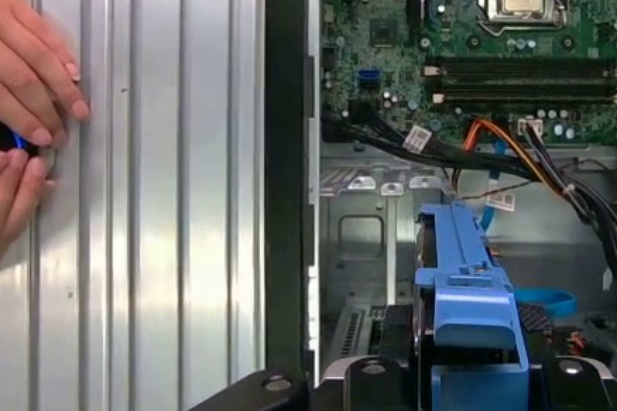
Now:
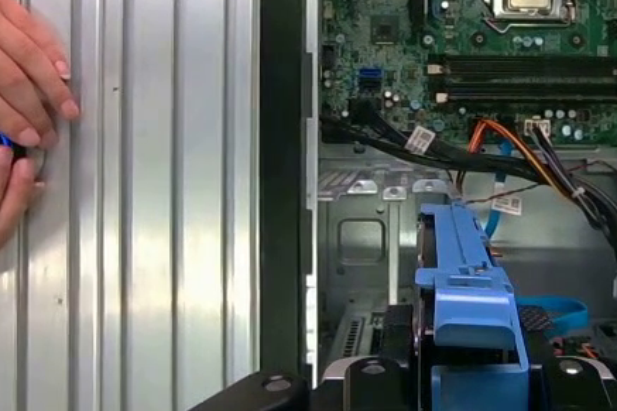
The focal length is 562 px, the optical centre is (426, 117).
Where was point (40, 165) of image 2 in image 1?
[51, 164]
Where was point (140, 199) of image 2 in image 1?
[147, 197]
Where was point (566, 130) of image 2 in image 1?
[558, 129]
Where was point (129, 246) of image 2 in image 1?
[137, 241]
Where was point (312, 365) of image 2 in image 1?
[314, 351]
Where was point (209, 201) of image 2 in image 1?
[215, 199]
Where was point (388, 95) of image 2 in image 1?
[387, 96]
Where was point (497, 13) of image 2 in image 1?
[492, 16]
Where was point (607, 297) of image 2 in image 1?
[596, 289]
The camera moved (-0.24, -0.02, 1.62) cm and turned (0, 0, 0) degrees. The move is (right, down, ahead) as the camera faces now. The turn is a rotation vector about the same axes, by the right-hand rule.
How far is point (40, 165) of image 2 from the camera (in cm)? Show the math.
In image 1: (51, 164)
Lens distortion: too large to triangulate
Depth ≈ 43.0 cm
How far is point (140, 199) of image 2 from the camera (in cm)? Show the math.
In image 1: (147, 197)
Lens distortion: small
Corrected for the turn = (147, 197) rotated by (0, 0, 0) degrees = (147, 197)
Shift in x = 147 - 140 = 7 px, too small to triangulate
Depth ≈ 43.7 cm
